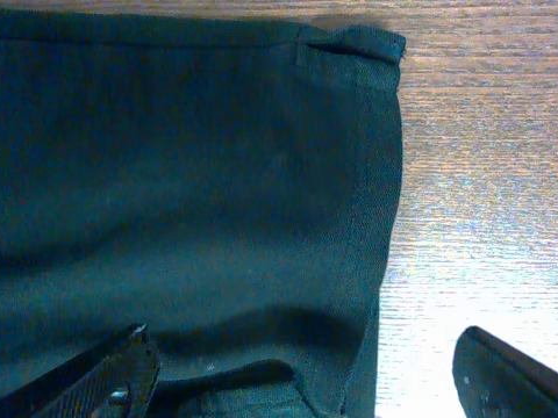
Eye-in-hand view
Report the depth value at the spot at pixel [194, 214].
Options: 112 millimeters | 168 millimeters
168 millimeters

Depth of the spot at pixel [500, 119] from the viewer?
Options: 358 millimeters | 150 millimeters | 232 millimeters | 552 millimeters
150 millimeters

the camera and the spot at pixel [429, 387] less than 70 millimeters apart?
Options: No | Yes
No

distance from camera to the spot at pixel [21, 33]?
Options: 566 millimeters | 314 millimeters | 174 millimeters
174 millimeters

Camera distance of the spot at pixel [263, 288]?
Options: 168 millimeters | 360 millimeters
168 millimeters

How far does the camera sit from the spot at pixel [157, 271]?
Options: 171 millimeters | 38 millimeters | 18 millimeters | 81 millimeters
171 millimeters

